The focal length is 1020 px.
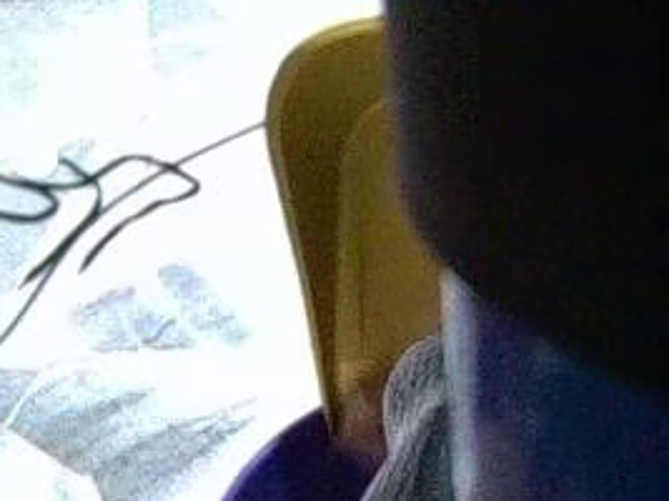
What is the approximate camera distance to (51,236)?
1.287 m

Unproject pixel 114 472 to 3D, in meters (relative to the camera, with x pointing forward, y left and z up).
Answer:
(1.017, 0.208, -0.215)

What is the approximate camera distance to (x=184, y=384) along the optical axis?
1.081 metres

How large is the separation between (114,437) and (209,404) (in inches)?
3.76

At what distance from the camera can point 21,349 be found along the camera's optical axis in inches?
45.63

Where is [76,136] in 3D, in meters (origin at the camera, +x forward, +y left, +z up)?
(1.424, 0.335, 0.150)

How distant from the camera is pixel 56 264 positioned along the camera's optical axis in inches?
49.17

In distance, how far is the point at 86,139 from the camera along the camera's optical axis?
141.7cm

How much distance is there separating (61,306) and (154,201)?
18.2cm

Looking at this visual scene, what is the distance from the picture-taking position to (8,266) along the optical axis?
1259mm

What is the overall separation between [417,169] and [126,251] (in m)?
1.211

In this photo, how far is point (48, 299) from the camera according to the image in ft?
3.968

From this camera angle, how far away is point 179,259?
4.003 feet

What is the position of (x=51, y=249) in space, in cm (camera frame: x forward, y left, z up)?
(126.9, 32.7, 0.0)

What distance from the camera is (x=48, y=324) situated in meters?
1.180
